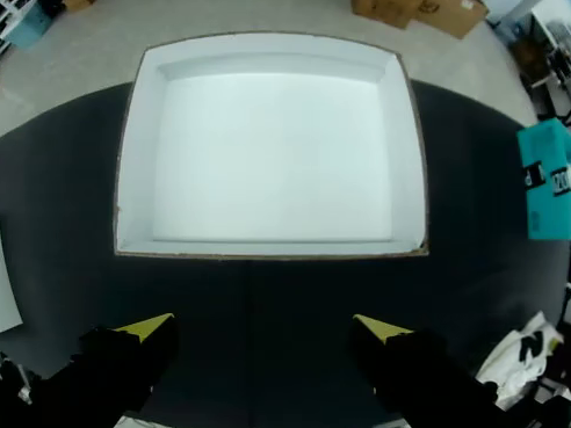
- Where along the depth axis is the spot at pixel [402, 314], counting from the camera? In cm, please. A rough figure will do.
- In camera coordinates, the spot at pixel [402, 314] has a depth of 36 centimeters.
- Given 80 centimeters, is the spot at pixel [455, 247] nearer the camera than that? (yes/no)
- yes
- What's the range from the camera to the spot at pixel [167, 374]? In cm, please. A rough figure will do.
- In this image, the depth of the spot at pixel [167, 374] is roughly 32 centimeters.
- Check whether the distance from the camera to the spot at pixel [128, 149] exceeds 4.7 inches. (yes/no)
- yes
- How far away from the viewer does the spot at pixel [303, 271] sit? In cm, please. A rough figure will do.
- The camera sees the spot at pixel [303, 271] at a depth of 35 centimeters.
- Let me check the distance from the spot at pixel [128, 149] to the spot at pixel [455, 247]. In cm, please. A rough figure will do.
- The spot at pixel [455, 247] lies at a distance from the spot at pixel [128, 149] of about 54 centimeters.
